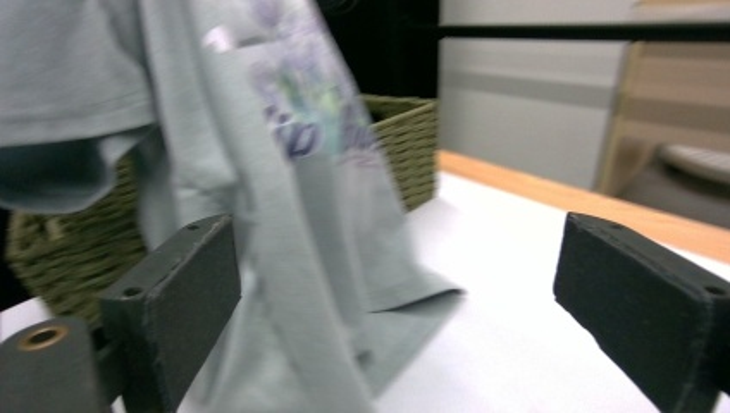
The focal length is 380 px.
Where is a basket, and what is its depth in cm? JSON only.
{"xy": [403, 116], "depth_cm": 38.4}
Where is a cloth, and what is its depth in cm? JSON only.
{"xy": [259, 152], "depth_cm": 17.8}
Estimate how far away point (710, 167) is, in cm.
140.3
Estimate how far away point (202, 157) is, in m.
0.18
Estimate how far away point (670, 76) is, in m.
1.13
